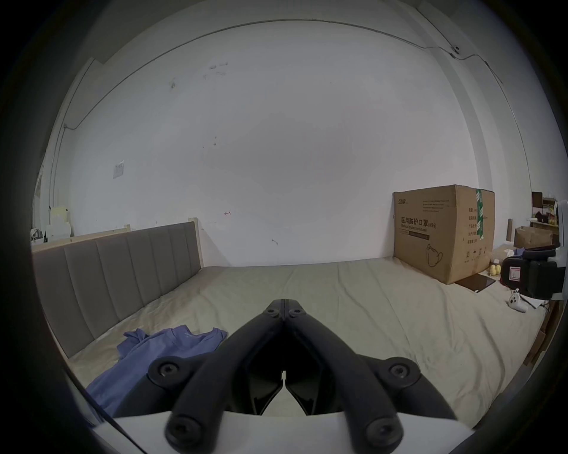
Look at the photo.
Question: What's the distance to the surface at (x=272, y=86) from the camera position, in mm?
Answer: About 1052 mm from the camera.

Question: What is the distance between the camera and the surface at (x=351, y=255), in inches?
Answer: About 45.9 in.

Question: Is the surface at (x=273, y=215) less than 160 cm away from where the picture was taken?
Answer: yes

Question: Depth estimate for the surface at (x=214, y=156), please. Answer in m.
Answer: 1.137 m or so.

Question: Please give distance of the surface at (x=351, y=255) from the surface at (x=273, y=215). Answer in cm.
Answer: Straight line: 63.8 cm.

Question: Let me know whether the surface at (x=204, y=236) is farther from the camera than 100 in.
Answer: no

